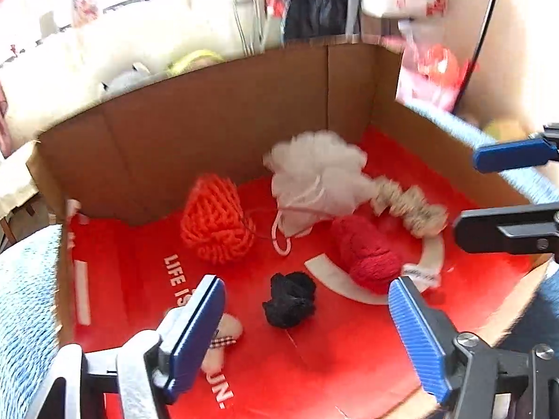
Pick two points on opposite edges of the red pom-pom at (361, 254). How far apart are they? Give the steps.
Actual size ≈ 4.0 cm
Edge pixels: (345, 268), (385, 237)
Size in the image = √((385 - 345)² + (268 - 237)²) = 51 px
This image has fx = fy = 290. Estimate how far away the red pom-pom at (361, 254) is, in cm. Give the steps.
Distance from the camera = focal length × actual size / size in the image = 290 × 4.0 / 51 = 22.7 cm
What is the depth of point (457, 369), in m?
0.065
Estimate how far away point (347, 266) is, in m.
0.223
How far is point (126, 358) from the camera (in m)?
0.061
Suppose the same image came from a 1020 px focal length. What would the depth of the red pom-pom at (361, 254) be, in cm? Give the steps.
Distance from the camera = focal length × actual size / size in the image = 1020 × 4.0 / 51 = 80.0 cm
